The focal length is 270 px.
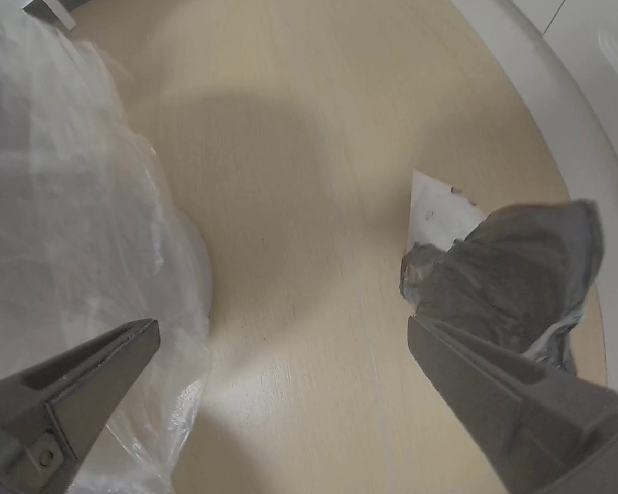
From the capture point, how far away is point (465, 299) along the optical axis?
12.5cm

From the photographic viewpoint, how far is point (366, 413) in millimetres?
230

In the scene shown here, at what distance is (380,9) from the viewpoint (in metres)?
0.295

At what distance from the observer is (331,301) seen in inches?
9.73

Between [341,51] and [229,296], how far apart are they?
0.317 metres

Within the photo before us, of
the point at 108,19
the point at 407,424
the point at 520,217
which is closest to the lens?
the point at 520,217

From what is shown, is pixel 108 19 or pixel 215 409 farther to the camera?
pixel 108 19

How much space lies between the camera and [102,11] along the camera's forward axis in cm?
35.5

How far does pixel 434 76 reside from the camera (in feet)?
0.896

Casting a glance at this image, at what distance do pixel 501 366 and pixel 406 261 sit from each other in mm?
154

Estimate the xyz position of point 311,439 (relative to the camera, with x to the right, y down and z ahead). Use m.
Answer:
(0.005, 0.176, 0.229)

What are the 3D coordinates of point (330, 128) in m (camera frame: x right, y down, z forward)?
(0.025, -0.124, 0.271)

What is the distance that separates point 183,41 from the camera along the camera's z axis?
31.0cm

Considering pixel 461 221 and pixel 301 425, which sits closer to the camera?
pixel 461 221

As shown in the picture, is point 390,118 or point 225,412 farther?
point 390,118

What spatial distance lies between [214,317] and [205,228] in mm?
89

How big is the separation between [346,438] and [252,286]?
6.49 inches

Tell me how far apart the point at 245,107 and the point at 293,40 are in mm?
127

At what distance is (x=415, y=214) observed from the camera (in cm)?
21.4

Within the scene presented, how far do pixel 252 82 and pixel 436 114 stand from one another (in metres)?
0.223

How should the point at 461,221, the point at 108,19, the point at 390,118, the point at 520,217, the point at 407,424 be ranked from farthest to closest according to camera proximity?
the point at 108,19
the point at 390,118
the point at 407,424
the point at 461,221
the point at 520,217

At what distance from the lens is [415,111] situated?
0.268m

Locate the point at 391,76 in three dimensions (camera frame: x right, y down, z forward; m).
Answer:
(0.104, -0.196, 0.276)
